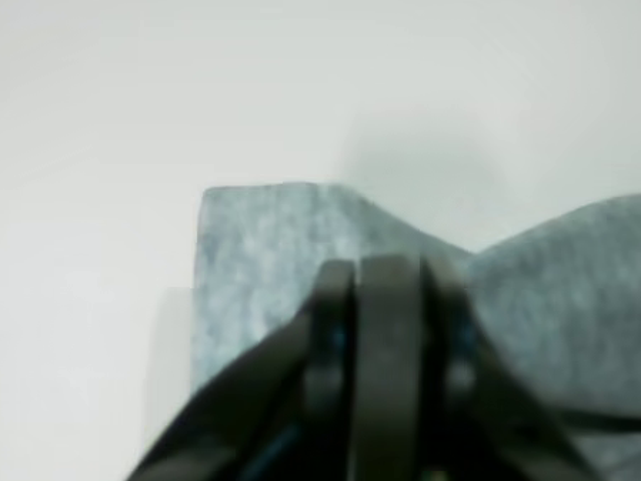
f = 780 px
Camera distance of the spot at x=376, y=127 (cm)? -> Depth: 22.7 cm.
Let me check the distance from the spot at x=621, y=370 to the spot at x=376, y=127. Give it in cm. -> About 9.6 cm.
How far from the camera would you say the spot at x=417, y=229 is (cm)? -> Estimated at 21.4 cm.
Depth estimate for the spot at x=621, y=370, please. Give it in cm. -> It's about 18.3 cm away.
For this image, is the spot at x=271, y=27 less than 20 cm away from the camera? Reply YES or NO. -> NO
